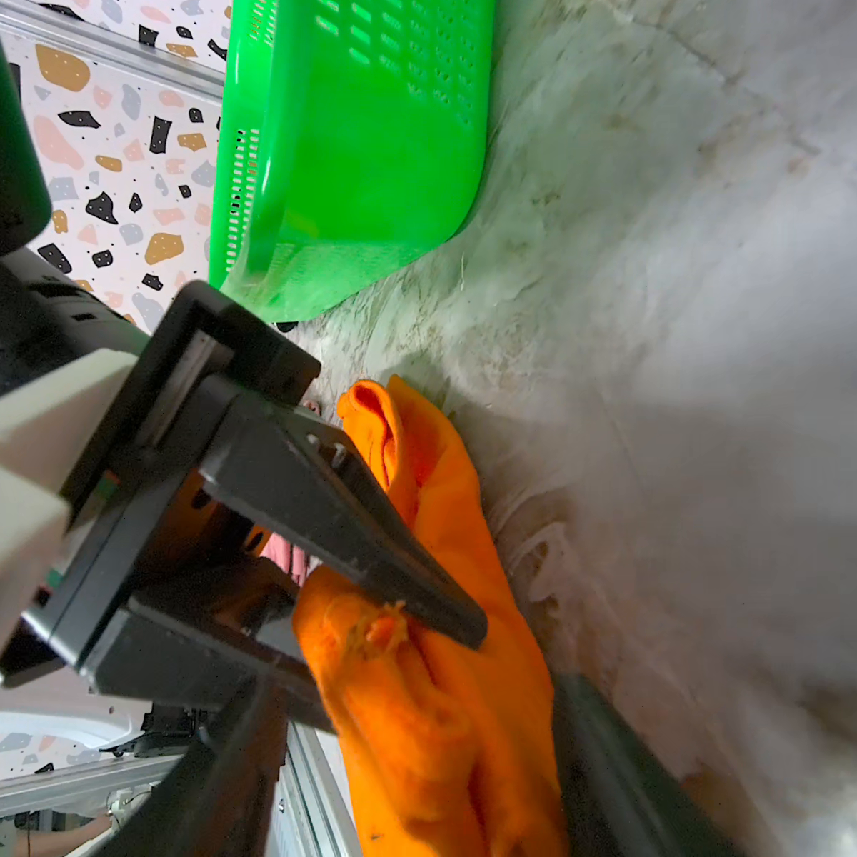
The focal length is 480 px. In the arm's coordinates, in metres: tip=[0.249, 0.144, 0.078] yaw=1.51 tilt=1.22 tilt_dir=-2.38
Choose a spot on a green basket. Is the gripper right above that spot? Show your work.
Green basket: pixel (359, 81)
Going straight down, the gripper lands at: (422, 699)
Gap right in the image ≈ -0.036 m
Gap up in the image ≈ 0.171 m
Image right, in the arm's axes = (cos(yaw), sin(yaw)) = (cos(1.51), sin(1.51)) = (0.061, 0.998)
Image up, in the arm's axes = (-sin(yaw), cos(yaw)) = (-0.998, 0.061)
Move = gap right * image right + gap up * image up = -0.036 * (0.061, 0.998) + 0.171 * (-0.998, 0.061) = (-0.173, -0.025) m
New position = tip + move = (0.249, 0.144) + (-0.173, -0.025) = (0.076, 0.119) m
Distance to move = sqrt((-0.173)^2 + (-0.025)^2) = 0.175 m
Lined up (within 0.02 m)? 0.175 >= 0.02, so no
